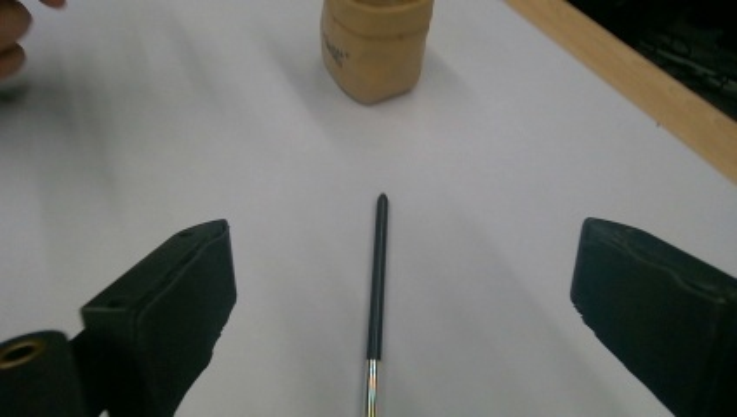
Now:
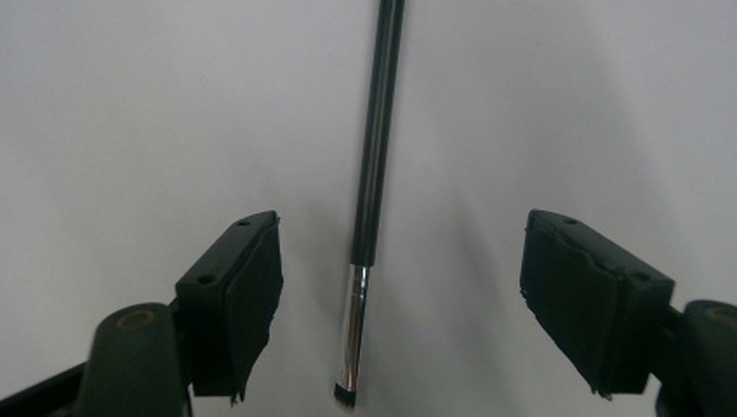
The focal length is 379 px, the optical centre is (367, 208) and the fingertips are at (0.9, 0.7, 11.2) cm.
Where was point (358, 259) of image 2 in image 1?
[370, 354]
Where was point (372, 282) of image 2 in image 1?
[382, 374]
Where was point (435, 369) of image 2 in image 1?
out of view
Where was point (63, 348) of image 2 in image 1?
out of view
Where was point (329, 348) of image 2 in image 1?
out of view
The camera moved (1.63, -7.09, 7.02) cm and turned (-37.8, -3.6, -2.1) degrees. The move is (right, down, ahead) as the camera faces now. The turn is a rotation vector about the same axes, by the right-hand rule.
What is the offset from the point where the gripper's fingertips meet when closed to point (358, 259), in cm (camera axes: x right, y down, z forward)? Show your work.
Same point in image 1: (370, 354)
Lens distortion: small
Corrected for the turn = (370, 354) rotated by (37.8, 3.6, 2.1) degrees = (394, 95)
Parallax in y = 95 - 259 = -164 px
Pixels from centre = 95 - 208 = -113 px
Depth = (focal length * move down - pixels from centre * move ahead) / parallax = (379 * (-7.09) - (-113) * 7.02) / (-164) = (-2687.11 - (-793.26)) / (-164) = -1893.85 / (-164) = 11.5 cm
Right of the camera = (x - centre x) * depth / focal length = (358 - 367) * 11.5 / 379 = -0.3 cm
Down from the camera = (y - centre y) * depth / focal length = (259 - 208) * 11.5 / 379 = 1.5 cm
From the fingertips = (right, down, depth) - fingertips = (-0.3, 1.5, 11.5) - (0.9, 0.7, 11.2) = (-1.2, 0.8, 0.3) cm
Would closing now pinch that exact spot? yes
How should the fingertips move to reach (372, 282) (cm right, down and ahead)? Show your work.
Same point in image 1: (382, 374)
Lens distortion: small
Corrected for the turn = (382, 374) rotated by (37.8, 3.6, 2.1) degrees = (404, 113)
Parallax in y = 113 - 282 = -169 px
Pixels from centre = 113 - 208 = -95 px
Depth = (focal length * move down - pixels from centre * move ahead) / parallax = (379 * (-7.09) - (-95) * 7.02) / (-169) = (-2687.11 - (-666.9)) / (-169) = -2020.21 / (-169) = 12.0 cm
Right of the camera = (x - centre x) * depth / focal length = (372 - 367) * 12.0 / 379 = 0.2 cm
Down from the camera = (y - centre y) * depth / focal length = (282 - 208) * 12.0 / 379 = 2.3 cm
From the fingertips = (right, down, depth) - fingertips = (0.2, 2.3, 12.0) - (0.9, 0.7, 11.2) = (-0.7, 1.6, 0.8) cm
Would closing now pinch that exact spot? no
